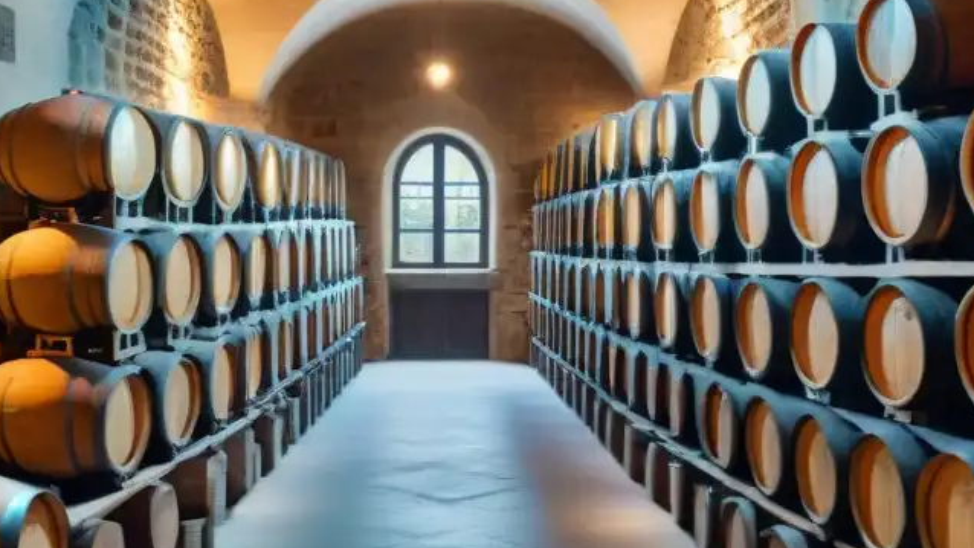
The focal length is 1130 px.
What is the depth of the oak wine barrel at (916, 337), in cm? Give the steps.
Endpoints: (909, 279), (909, 409)
Real size ≈ 39.3 cm
Size in the image = 409 − 279 = 130 px
Distance = focal length × real size / size in the image = 1130 × 39.3 / 130 = 341.6 cm
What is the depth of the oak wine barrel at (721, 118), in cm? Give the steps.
Endpoints: (708, 76), (723, 160)
Real size ≈ 39.9 cm
Size in the image = √((723 − 708)² + (160 − 76)²) = 85 px
Distance = focal length × real size / size in the image = 1130 × 39.9 / 85 = 530.4 cm
